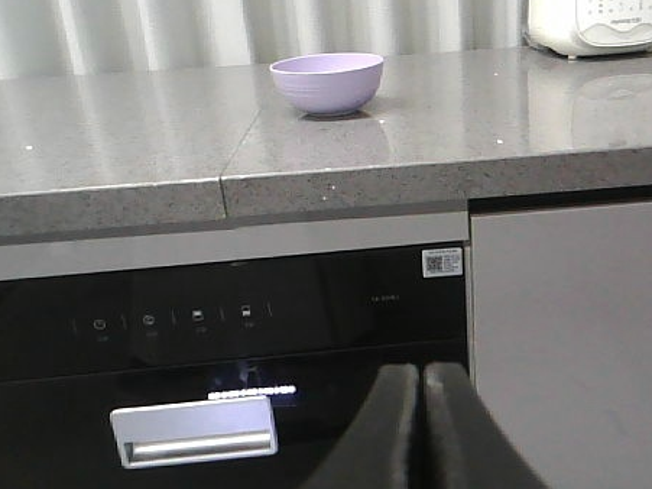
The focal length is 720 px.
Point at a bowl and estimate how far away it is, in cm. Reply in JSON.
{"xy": [323, 83], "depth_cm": 79.4}
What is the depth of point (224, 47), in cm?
123.8
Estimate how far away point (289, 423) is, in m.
0.777
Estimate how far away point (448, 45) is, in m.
1.264
